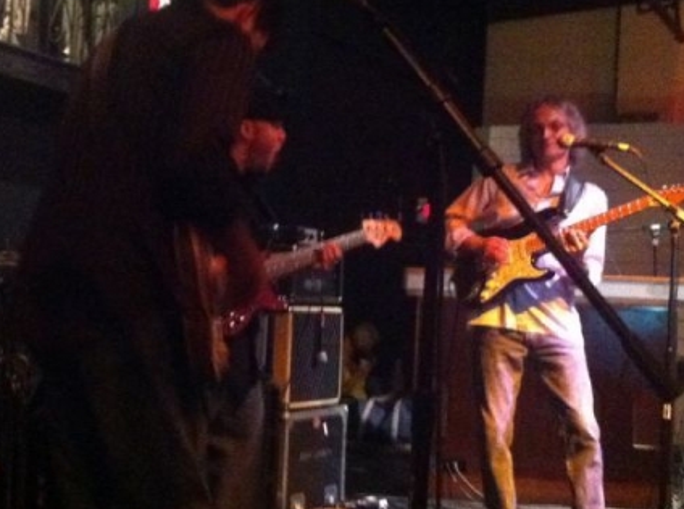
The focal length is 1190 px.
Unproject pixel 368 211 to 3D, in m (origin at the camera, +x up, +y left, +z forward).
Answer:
(0.34, -0.21, 9.65)

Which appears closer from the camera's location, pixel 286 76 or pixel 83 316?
pixel 83 316

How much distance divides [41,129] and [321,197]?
3205 mm

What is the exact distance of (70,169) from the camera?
2400 mm

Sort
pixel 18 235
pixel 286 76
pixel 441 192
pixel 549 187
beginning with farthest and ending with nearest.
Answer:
pixel 286 76 > pixel 18 235 > pixel 549 187 > pixel 441 192

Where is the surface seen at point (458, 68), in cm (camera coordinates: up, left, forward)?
(163, -102, 1060)

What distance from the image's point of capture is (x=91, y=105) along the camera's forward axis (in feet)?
7.96

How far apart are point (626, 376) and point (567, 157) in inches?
77.7

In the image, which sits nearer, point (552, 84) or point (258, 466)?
point (258, 466)

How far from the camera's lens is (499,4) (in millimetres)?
10635

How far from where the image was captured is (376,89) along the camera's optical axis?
31.8 feet

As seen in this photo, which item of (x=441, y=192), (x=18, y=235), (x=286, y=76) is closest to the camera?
(x=441, y=192)

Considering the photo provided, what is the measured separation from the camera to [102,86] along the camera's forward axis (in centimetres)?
243

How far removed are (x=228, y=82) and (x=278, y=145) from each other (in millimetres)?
1779

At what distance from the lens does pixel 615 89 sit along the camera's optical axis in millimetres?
10315

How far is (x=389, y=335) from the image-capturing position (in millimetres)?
9862

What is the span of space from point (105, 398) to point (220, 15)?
0.82 m

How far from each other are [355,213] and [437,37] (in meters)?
1.82

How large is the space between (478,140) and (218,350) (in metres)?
0.65

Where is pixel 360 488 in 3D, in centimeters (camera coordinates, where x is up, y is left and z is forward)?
(-134, -10, 680)

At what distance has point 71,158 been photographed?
7.90 feet

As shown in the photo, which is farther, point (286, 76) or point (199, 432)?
point (286, 76)

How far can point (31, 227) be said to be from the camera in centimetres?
244
